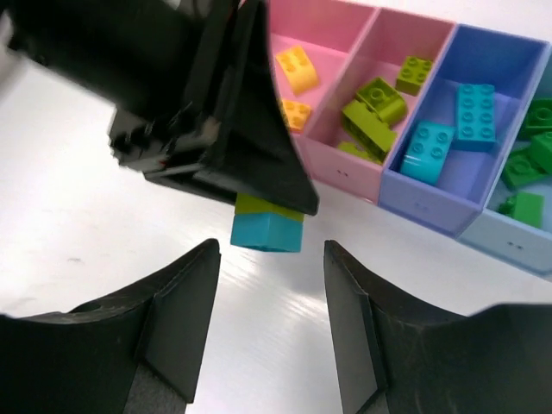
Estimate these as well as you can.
What is the depth of the narrow pink bin at column 395, row 34 relative to the lime green brick at column 247, row 204, as seen from the camera: closer or farther?
Options: closer | farther
farther
I need the lime green brick at column 247, row 204 at the narrow pink bin at column 395, row 34. Do I move it left or right in the picture?
Options: left | right
right
With respect to the picture, does the narrow pink bin at column 395, row 34 head down or up to reach the lime green brick at column 247, row 204?
Options: up | down
down
